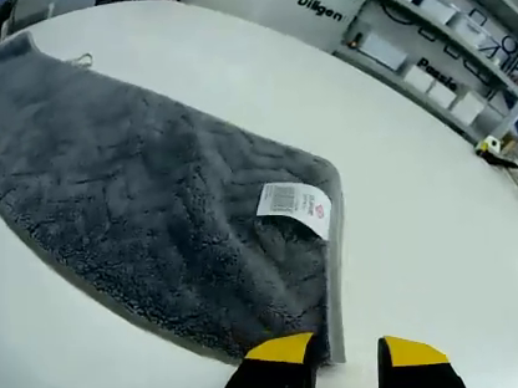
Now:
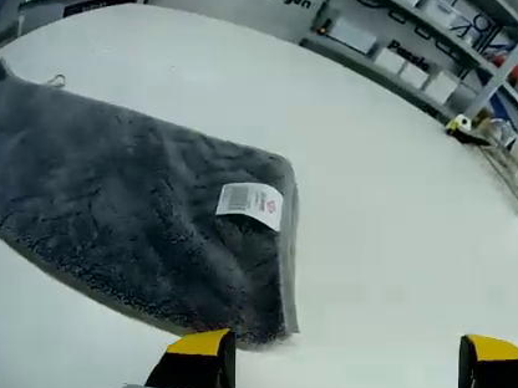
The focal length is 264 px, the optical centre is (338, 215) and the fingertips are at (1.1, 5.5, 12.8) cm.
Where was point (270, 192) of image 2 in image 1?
[319, 195]
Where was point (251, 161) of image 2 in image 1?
[294, 162]
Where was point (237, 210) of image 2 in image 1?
[282, 212]
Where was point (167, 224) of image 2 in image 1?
[197, 221]
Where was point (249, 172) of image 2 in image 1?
[292, 173]
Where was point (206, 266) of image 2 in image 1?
[242, 277]
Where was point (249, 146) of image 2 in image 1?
[291, 146]
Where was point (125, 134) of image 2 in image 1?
[152, 118]
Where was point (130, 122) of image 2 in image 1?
[159, 106]
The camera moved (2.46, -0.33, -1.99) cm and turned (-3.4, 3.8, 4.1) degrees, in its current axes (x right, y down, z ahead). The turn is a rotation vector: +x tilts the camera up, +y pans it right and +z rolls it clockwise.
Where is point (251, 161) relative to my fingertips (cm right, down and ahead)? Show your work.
Match in image 1: (294, 162)
Lens distortion: too large to triangulate
Depth by eye ≈ 21.2 cm
Right of the camera ≈ -7.4 cm
Down from the camera ≈ -4.6 cm
From the fingertips = (right, down, depth) - fingertips = (-7.4, -4.6, 21.2) - (1.1, 5.5, 12.8) = (-8.5, -10.1, 8.4) cm
If I closed now, would that point be between the fingertips? no
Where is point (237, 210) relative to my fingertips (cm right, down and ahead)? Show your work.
Match in image 1: (282, 212)
Lens distortion: too large to triangulate
Depth by eye ≈ 16.3 cm
Right of the camera ≈ -6.6 cm
Down from the camera ≈ -0.3 cm
From the fingertips = (right, down, depth) - fingertips = (-6.6, -0.3, 16.3) - (1.1, 5.5, 12.8) = (-7.7, -5.8, 3.5) cm
If I closed now, would that point be between the fingertips? no
